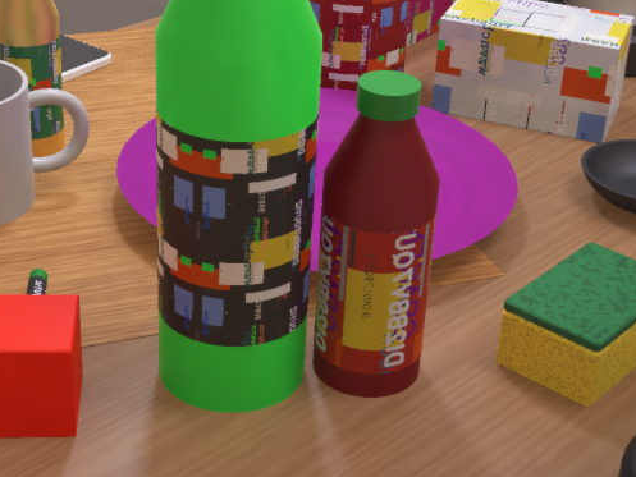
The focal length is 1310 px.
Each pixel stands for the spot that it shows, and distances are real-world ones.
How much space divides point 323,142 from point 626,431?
1.120ft

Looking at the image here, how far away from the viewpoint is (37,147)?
87.8cm

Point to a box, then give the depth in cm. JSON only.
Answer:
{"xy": [531, 64], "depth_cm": 93.9}

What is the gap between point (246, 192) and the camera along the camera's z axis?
0.593 meters

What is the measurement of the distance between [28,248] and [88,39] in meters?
0.339

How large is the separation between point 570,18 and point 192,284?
45.4 cm

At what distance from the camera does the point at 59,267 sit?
0.763 metres

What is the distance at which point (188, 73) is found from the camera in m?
0.570

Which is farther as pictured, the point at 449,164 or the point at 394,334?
the point at 449,164

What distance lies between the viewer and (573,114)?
94.5cm

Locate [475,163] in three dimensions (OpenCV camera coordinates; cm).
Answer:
(10.5, -5.0, 87.5)

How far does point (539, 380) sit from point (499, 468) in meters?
0.073

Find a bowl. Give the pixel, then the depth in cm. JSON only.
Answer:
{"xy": [632, 174], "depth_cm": 89.7}

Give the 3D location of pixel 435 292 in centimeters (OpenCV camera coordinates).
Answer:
(6.8, 3.1, 76.3)

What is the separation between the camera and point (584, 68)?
92.7cm

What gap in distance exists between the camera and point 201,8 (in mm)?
563

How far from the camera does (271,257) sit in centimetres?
61.5
